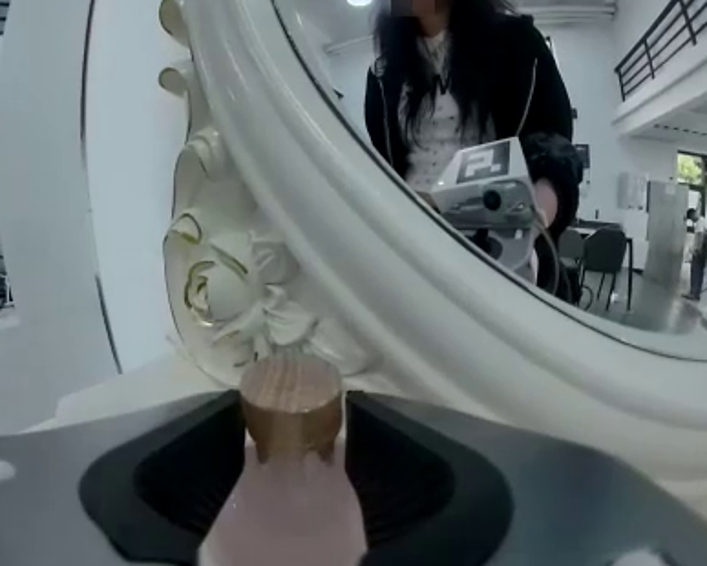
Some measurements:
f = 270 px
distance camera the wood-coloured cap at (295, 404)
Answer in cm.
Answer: The wood-coloured cap at (295, 404) sits about 8.8 cm away.
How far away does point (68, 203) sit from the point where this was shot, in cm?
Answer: The camera is 46.3 cm from point (68, 203).
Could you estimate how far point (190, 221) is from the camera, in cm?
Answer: Looks like 16.7 cm.
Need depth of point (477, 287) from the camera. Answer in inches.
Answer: Its depth is about 3.6 in.
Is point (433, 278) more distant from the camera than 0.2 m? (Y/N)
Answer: N.
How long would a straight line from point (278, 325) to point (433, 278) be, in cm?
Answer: I'd say 9.1 cm.
